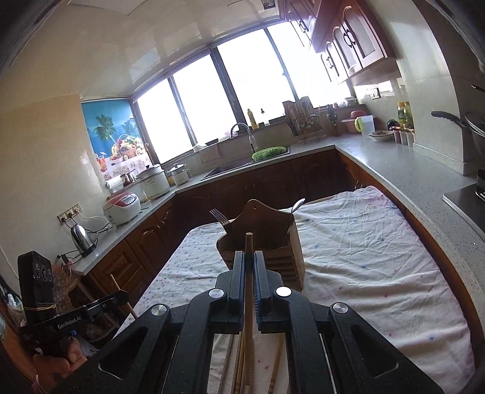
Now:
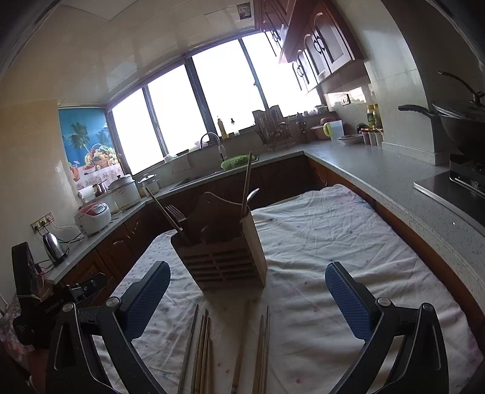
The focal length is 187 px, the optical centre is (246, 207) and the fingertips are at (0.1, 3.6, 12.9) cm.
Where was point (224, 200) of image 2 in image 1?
[270, 208]
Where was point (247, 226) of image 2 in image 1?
[292, 234]
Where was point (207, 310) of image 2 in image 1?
[249, 310]
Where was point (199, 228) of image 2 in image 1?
[244, 233]
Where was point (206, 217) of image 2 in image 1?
[251, 223]
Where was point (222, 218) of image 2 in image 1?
[268, 225]
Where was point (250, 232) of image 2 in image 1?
[294, 240]
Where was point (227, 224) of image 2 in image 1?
[273, 231]
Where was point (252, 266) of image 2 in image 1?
[294, 271]
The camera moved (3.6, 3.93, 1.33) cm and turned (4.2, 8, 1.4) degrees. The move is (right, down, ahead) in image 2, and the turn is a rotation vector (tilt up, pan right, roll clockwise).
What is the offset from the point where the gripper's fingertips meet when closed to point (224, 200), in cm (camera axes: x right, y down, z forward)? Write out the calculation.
Same point in image 1: (270, 208)
Lens distortion: small
Corrected for the turn = (270, 208) rotated by (-4.2, -8, -1.4) degrees = (244, 221)
Parallax in y = 221 - 200 = 21 px
Pixels from centre = 221 - 207 = 14 px
Depth = (focal length × move down - pixels from centre × move ahead) / parallax = (187 × 3.93 - 14 × 1.33) / 21 = (734.91 - 18.62) / 21 = 716.29 / 21 = 34.1 cm
Right of the camera = (x - centre x) × depth / focal length = (224 - 246) × 34.1 / 187 = -4.0 cm
Down from the camera = (y - centre y) × depth / focal length = (200 - 207) × 34.1 / 187 = -1.3 cm
Offset = (right, down, depth) - fingertips = (-4.0, -1.3, 34.1) - (0.1, 3.6, 12.9) = (-4.1, -4.9, 21.2) cm
Between the fingers? no
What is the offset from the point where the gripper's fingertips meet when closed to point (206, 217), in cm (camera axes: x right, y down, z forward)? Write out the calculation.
Same point in image 1: (251, 223)
Lens distortion: small
Corrected for the turn = (251, 223) rotated by (-4.2, -8, -1.4) degrees = (225, 237)
Parallax in y = 237 - 217 = 20 px
Pixels from centre = 237 - 207 = 30 px
Depth = (focal length × move down - pixels from centre × move ahead) / parallax = (187 × 3.93 - 30 × 1.33) / 20 = (734.91 - 39.9) / 20 = 695.01 / 20 = 34.8 cm
Right of the camera = (x - centre x) × depth / focal length = (206 - 246) × 34.8 / 187 = -7.4 cm
Down from the camera = (y - centre y) × depth / focal length = (217 - 207) × 34.8 / 187 = 1.9 cm
Offset = (right, down, depth) - fingertips = (-7.4, 1.9, 34.8) - (0.1, 3.6, 12.9) = (-7.5, -1.7, 21.9) cm
Between the fingers? no
